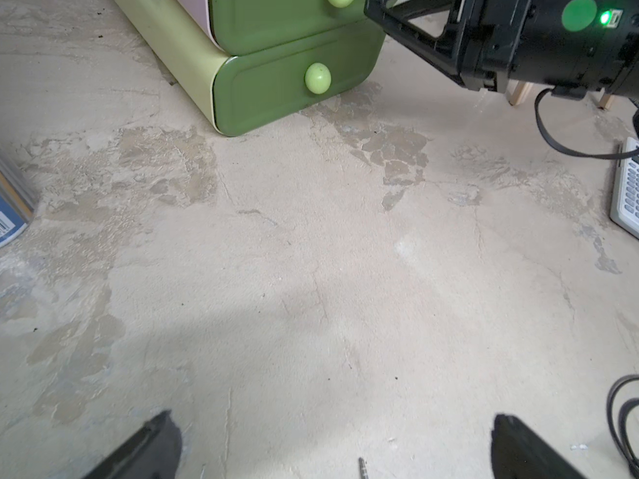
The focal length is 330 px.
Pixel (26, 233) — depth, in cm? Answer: About 22.8 cm.
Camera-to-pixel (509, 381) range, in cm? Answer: It's roughly 24.4 cm from the lens.
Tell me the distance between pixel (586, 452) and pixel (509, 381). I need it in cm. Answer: It's about 6.9 cm.
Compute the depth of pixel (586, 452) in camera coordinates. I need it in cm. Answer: Its depth is about 22.8 cm.
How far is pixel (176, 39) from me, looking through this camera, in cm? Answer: I'd estimate 26.4 cm.
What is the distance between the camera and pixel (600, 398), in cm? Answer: Roughly 25.1 cm from the viewpoint.
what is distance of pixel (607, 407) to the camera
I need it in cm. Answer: The depth is 24.9 cm.
